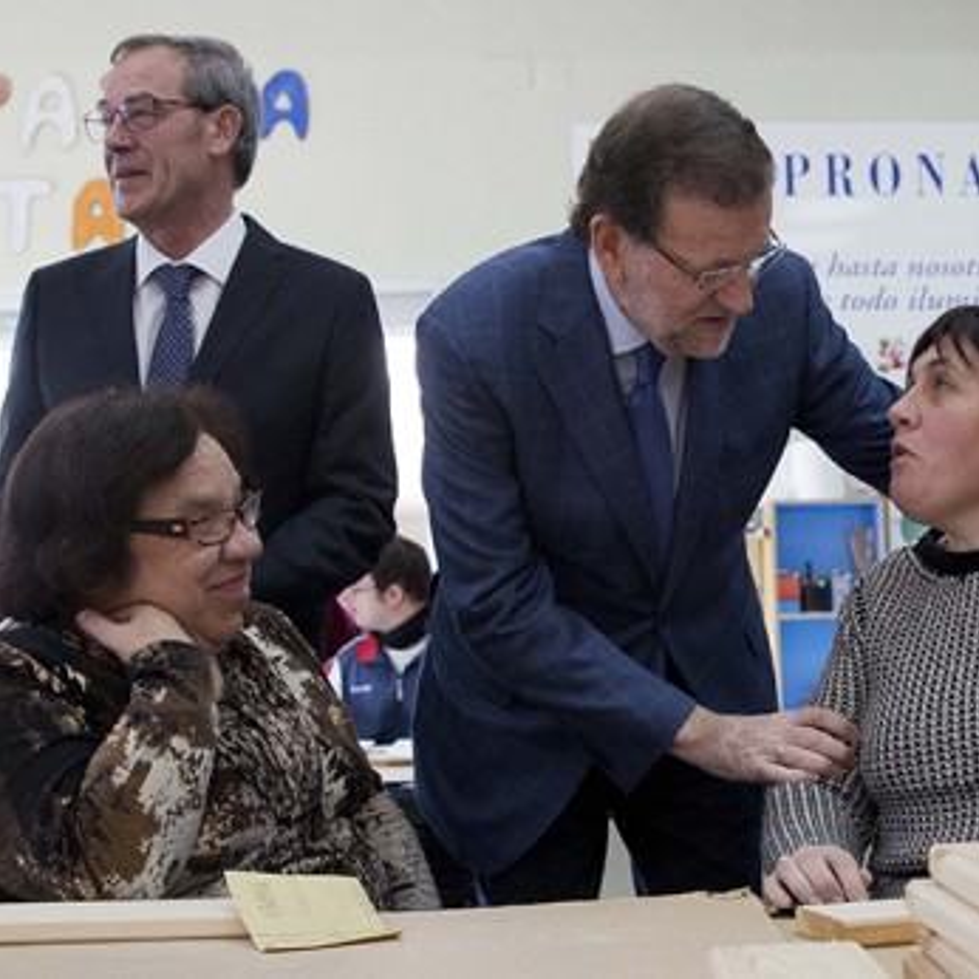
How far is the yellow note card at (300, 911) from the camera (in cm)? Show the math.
Opposite edges: (226, 874), (398, 935)
Actual size ≈ 15.9 cm
Size in pixels = √((398 - 226)² + (935 - 874)²) = 182 px
Focal length ≈ 1840 px
Depth = focal length × actual size / size in pixels = 1840 × 15.9 / 182 = 160.7 cm
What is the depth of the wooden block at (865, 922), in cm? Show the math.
Opposite edges: (797, 931), (917, 921)
Actual size ≈ 9.7 cm
Size in pixels = √((917 - 797)² + (931 - 921)²) = 120 px
Depth = focal length × actual size / size in pixels = 1840 × 9.7 / 120 = 148.7 cm
